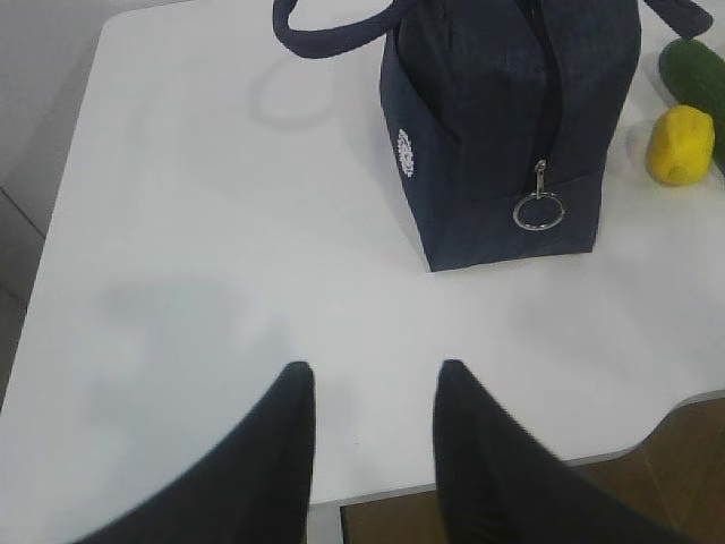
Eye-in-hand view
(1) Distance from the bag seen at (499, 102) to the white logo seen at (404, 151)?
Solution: Roughly 10.9cm in a straight line.
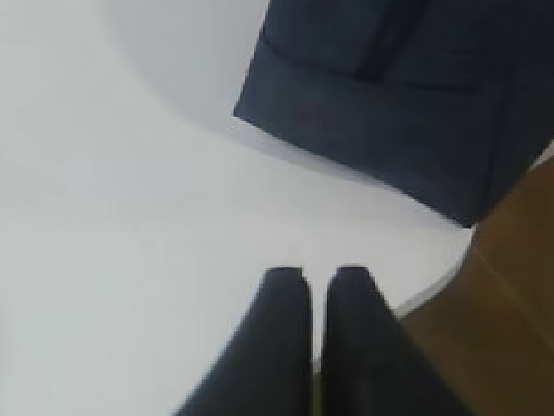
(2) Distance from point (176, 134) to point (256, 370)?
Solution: Roughly 26.3cm in a straight line.
